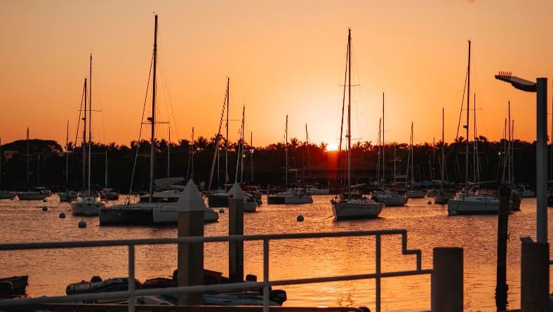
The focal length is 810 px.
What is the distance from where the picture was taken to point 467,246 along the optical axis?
56.7 m

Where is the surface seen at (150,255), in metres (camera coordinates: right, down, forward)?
(-7.65, 6.05, 49.22)

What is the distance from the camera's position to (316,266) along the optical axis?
145 feet

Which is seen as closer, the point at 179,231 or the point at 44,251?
the point at 179,231

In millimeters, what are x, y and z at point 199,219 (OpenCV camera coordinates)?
(-1044, 858, 11016)

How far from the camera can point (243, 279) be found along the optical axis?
29.2 meters

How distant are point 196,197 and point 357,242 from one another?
1969 inches

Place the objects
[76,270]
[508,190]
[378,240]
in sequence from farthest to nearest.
[76,270] > [508,190] > [378,240]

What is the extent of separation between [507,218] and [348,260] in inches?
710

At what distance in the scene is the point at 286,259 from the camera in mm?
46812

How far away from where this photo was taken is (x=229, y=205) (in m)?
25.0

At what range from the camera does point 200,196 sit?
1112 cm

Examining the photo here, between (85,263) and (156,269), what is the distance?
5948mm

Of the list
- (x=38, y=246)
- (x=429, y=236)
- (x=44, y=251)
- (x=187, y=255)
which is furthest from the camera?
(x=429, y=236)

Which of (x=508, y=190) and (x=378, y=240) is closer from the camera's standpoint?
(x=378, y=240)

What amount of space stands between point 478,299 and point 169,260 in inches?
830

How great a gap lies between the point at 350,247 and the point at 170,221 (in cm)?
1961

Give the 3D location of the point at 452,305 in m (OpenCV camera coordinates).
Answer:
(2.08, 1.76, 9.55)

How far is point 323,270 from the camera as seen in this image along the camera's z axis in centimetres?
4178

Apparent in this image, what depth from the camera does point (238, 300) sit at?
65.4 ft

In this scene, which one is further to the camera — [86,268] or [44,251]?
[44,251]

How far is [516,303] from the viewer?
3008 centimetres

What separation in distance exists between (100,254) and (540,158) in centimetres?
4189
